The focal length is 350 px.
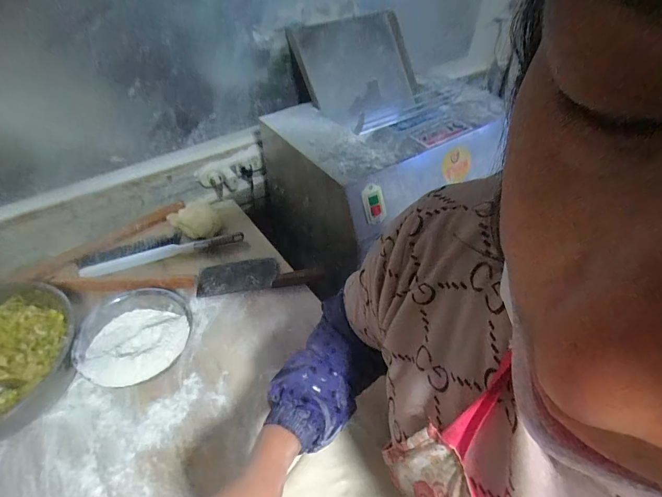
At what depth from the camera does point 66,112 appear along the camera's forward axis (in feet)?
2.375

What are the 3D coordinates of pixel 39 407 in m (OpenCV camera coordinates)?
(-0.484, 0.265, 0.576)

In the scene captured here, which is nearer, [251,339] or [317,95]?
[251,339]

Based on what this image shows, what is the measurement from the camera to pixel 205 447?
21.63 inches

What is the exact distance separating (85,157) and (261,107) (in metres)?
0.416

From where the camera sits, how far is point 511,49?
1.350 meters

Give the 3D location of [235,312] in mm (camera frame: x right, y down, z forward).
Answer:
(-196, 133, 712)

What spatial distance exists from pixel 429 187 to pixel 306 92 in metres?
0.473

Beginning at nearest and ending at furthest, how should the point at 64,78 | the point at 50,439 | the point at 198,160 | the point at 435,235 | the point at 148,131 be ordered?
the point at 435,235 → the point at 50,439 → the point at 64,78 → the point at 148,131 → the point at 198,160

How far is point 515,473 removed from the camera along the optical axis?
0.211 m

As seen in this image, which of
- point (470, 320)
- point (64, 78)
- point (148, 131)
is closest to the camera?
point (470, 320)

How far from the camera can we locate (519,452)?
0.685ft

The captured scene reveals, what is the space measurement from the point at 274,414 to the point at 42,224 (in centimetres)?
69.9

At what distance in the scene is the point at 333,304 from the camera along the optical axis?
1.562ft

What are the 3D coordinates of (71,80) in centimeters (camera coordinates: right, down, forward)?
(-49.9, -32.2, 66.5)

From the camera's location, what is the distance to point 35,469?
520mm

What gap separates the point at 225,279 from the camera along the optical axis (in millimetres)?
762

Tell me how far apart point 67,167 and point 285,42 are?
0.563 m

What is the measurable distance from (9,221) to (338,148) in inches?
27.37

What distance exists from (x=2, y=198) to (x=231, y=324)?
0.521 m

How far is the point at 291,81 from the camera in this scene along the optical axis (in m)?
0.921

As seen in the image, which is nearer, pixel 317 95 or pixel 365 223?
pixel 365 223

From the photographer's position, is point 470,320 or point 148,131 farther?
point 148,131
